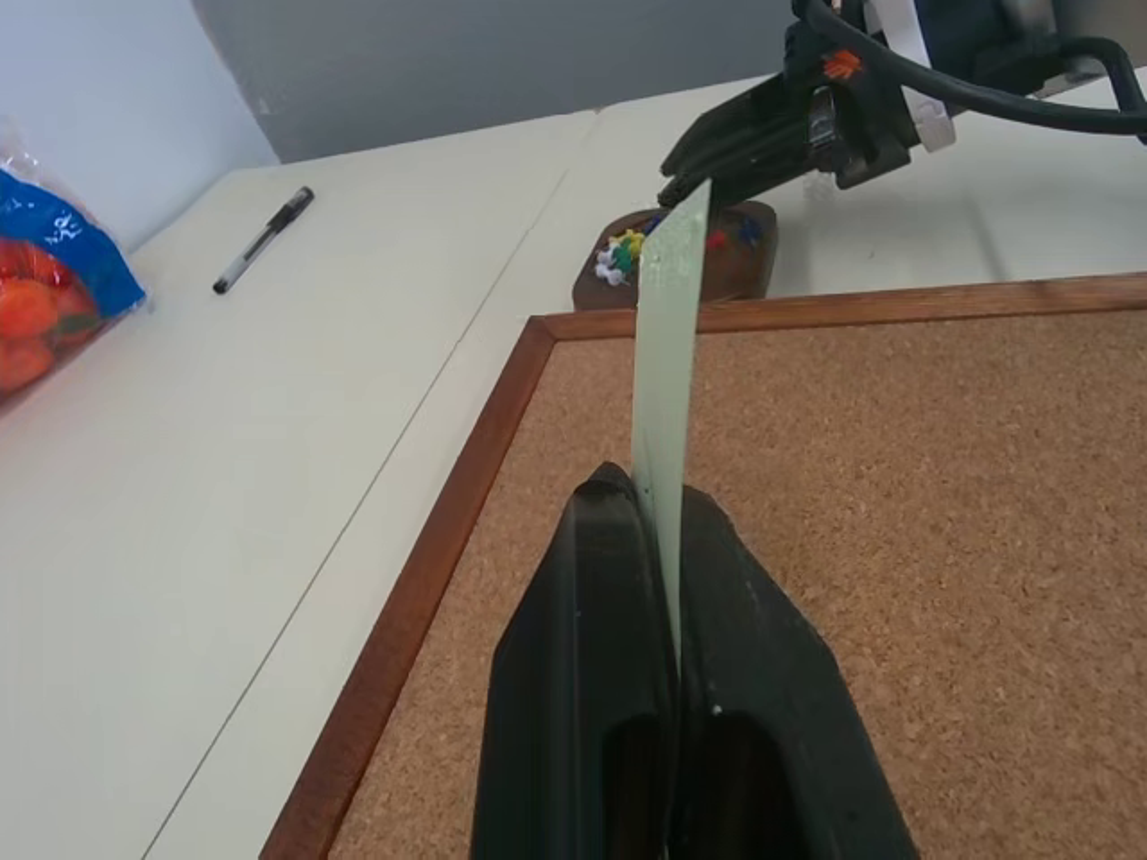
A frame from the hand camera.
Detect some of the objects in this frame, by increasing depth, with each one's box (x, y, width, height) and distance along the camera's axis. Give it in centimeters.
- cork board: [321, 278, 826, 580], 19.2 cm
- brown tray: [572, 201, 206, 109], 30.1 cm
- colorful push pin: [738, 217, 25, 30], 31.6 cm
- bag of oranges: [0, 140, 145, 260], 46.4 cm
- black pen: [213, 186, 101, 110], 56.4 cm

